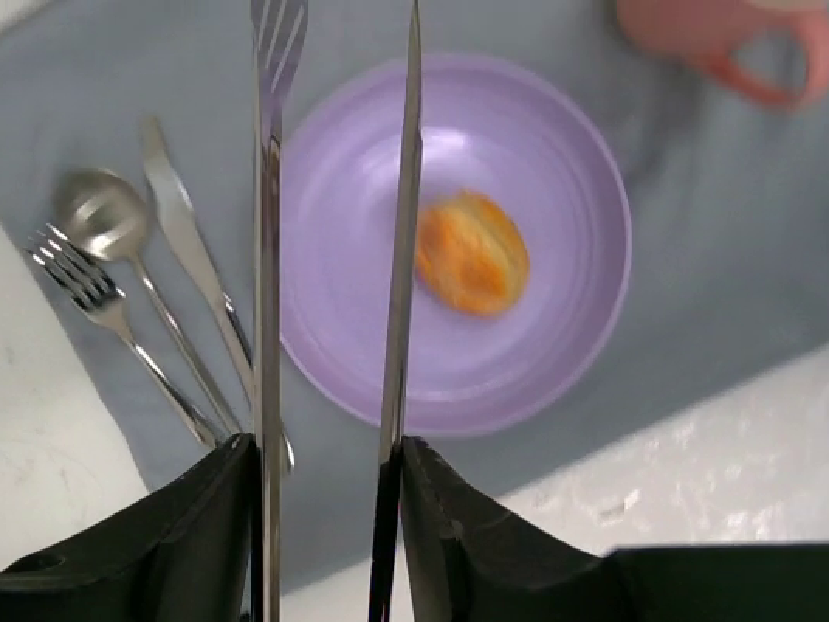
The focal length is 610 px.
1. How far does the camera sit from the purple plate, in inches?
about 13.7 in
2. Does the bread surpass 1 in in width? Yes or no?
yes
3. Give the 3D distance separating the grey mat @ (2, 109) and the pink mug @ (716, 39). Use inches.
about 14.4 in
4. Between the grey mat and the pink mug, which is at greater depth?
the grey mat
